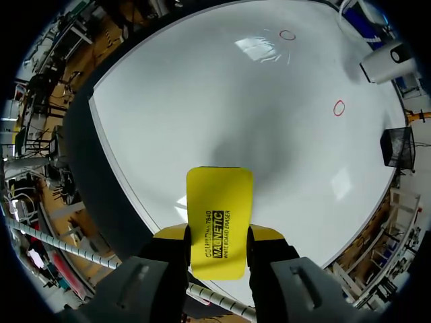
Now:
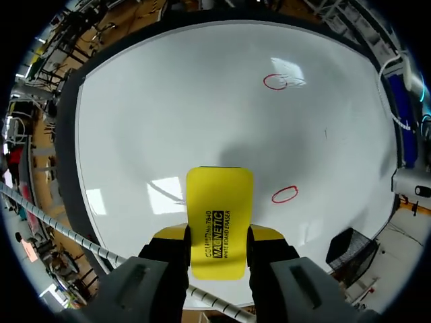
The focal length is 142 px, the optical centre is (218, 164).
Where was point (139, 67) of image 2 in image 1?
[167, 49]
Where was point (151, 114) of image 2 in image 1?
[209, 75]
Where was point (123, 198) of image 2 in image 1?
hidden
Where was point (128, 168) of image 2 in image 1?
[204, 134]
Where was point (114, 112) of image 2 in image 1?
[157, 91]
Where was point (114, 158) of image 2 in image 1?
[178, 133]
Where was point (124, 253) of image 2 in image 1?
hidden
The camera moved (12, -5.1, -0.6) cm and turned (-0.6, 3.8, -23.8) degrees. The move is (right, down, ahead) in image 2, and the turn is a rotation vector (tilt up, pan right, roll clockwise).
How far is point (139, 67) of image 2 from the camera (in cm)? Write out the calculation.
Match in image 1: (167, 49)
Lens distortion: too large to triangulate
Depth ≈ 16.7 cm
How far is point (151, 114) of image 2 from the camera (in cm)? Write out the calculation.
Match in image 1: (209, 75)
Lens distortion: too large to triangulate
Depth ≈ 17.2 cm
